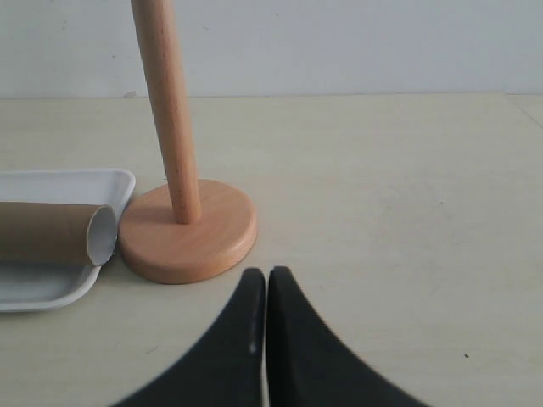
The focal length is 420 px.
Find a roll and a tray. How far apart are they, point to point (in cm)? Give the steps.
Roll: at (53, 233), depth ≈ 32.8 cm
Tray: at (30, 287), depth ≈ 34.7 cm
Gap in the image plane ≈ 5.5 cm
Depth gap = 34.7 − 32.8 = 1.9 cm
Straight-line distance = √(gap in the image plane² + depth gap²) = √(5.5² + 1.9²) = 5.8 cm
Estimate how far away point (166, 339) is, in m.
0.306
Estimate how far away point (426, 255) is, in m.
0.371
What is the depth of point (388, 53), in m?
0.627
